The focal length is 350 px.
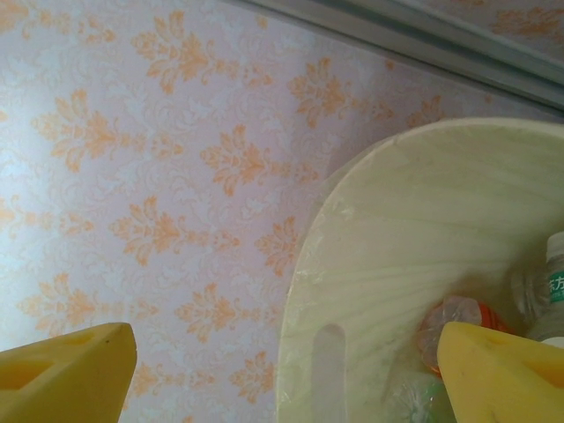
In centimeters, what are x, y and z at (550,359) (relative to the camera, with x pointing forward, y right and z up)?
(7.0, 5.4, -3.1)

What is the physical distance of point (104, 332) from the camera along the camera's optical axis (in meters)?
0.082

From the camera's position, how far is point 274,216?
31.8 cm

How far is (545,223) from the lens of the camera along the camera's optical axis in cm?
22.3

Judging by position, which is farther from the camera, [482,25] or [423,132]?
[482,25]

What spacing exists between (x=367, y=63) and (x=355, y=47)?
1.8cm

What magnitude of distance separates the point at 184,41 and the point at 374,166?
0.596 ft

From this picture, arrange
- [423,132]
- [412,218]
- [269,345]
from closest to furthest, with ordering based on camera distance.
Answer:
[423,132]
[412,218]
[269,345]

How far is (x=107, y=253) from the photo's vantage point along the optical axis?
11.09 inches

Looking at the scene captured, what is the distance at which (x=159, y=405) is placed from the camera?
1.069 ft

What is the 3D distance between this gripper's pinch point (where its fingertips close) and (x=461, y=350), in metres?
0.044

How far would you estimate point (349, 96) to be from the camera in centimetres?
31.2

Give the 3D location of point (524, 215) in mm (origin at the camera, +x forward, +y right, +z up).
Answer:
(219, 153, -4)

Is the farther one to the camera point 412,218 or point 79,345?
point 412,218

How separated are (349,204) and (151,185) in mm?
163

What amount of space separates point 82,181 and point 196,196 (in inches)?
3.41

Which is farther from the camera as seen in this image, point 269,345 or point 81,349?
point 269,345

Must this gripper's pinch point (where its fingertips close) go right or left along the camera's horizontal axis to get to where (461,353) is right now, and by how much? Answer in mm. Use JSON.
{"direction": "right", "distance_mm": 42}

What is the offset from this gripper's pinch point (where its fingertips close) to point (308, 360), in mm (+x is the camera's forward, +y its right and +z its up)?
(185, 18, -88)

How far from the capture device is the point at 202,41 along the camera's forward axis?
26.7cm

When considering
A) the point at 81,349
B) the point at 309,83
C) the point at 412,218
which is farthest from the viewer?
the point at 309,83

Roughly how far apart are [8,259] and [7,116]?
0.107m

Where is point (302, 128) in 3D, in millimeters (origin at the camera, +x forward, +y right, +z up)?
(306, 15, 71)

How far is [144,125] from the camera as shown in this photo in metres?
0.268

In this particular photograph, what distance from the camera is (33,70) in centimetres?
23.9

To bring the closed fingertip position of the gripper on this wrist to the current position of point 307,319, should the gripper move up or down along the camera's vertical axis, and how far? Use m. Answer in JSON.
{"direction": "down", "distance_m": 0.053}

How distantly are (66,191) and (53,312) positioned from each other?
0.102 metres
